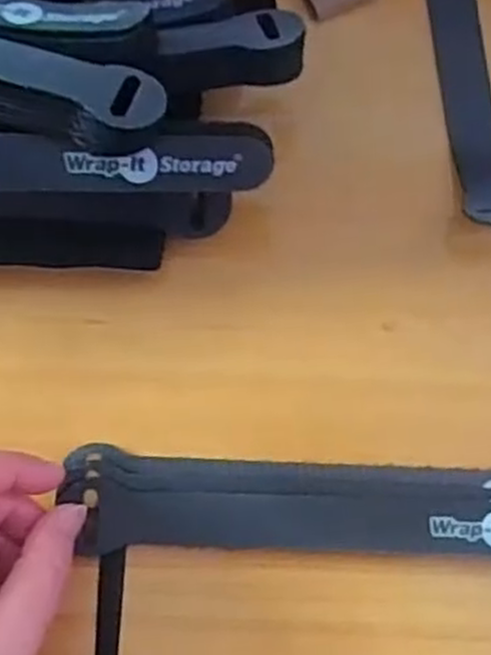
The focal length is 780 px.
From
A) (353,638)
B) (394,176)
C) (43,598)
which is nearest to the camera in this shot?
(43,598)

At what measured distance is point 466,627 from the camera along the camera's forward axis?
0.924ft

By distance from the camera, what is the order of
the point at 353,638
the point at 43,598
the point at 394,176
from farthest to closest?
1. the point at 394,176
2. the point at 353,638
3. the point at 43,598

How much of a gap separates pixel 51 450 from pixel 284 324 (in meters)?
0.100

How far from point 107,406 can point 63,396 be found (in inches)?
0.67

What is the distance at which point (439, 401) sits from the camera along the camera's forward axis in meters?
0.295

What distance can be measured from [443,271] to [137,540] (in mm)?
154

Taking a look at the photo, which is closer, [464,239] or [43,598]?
[43,598]

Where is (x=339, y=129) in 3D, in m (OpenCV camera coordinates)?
(0.038, -0.080, 0.318)

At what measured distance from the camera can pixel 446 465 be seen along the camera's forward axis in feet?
0.954

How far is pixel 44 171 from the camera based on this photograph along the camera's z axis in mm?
270

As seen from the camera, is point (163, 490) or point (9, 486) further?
point (163, 490)

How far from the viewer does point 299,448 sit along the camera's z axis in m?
0.294

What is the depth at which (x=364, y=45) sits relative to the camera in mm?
327

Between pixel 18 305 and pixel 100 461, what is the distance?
0.235ft

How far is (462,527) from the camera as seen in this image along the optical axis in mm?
276

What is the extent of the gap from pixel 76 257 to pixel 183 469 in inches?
3.57

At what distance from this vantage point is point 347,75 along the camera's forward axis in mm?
324

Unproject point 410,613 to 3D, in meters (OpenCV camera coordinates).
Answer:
(0.059, 0.103, 0.282)

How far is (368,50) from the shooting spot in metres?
0.327

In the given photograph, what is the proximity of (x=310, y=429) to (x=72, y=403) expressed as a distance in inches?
3.55

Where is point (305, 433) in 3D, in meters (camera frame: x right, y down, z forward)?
(0.022, 0.040, 0.295)
